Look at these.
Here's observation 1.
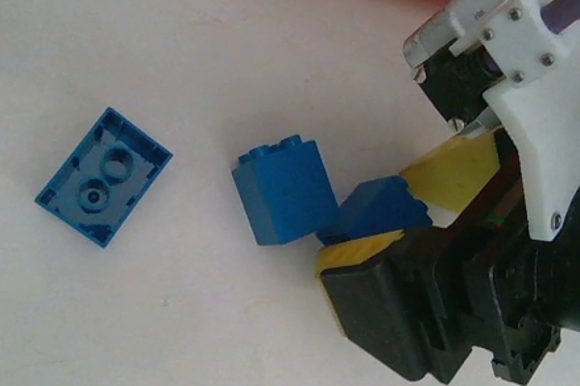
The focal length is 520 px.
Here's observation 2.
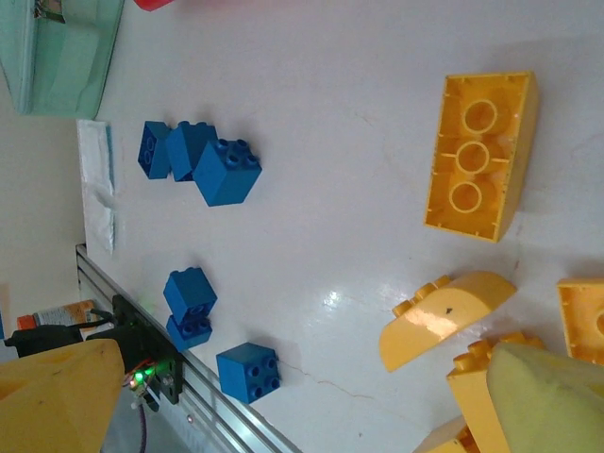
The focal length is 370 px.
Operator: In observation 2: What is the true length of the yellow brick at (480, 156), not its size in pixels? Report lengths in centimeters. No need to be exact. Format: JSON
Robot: {"result_cm": 6}
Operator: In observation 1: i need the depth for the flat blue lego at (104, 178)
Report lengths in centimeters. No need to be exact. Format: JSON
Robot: {"result_cm": 20}
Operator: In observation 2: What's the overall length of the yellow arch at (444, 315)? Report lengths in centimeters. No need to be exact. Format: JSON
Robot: {"result_cm": 6}
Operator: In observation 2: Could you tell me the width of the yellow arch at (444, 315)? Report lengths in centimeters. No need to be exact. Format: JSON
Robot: {"result_cm": 2}
